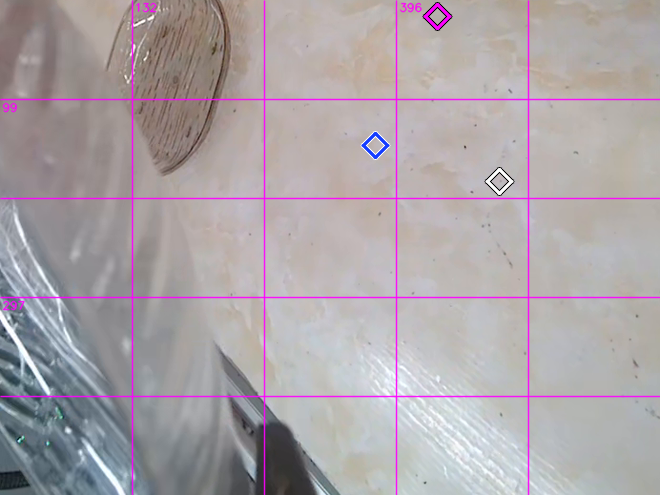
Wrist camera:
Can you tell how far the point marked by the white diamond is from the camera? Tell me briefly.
It's roughly 0.338 m from the lens.
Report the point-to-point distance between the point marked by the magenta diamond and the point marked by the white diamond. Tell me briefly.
0.094 m
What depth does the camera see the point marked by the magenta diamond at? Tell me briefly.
The depth is 0.358 m.
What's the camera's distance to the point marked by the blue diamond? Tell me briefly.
Maybe 0.379 m.
